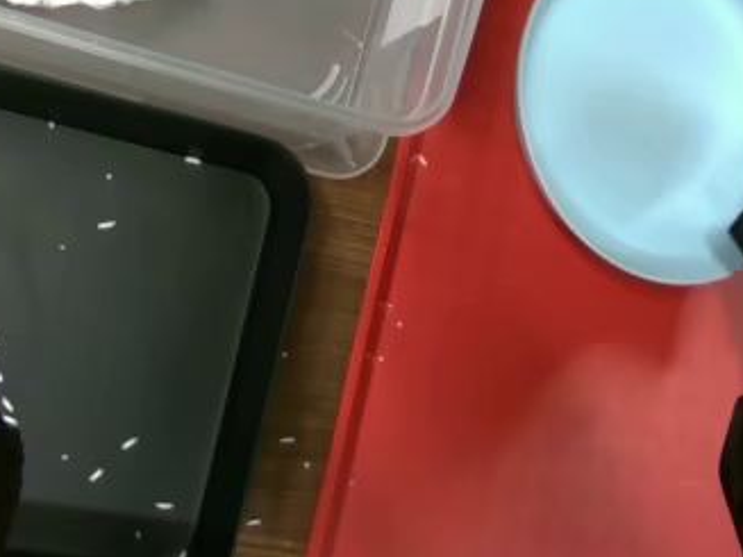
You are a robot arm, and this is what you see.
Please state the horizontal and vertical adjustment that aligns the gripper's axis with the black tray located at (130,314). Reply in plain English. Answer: The in-plane displacement from the gripper axis to the black tray located at (130,314) amounts to 9.9 cm to the left and 11.3 cm down.
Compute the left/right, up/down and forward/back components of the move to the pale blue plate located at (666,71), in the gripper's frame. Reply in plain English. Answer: Go 15.7 cm to the right, 5.2 cm down and 30.6 cm forward.
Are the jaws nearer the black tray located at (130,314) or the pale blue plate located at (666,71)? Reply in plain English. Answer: That would be the black tray.
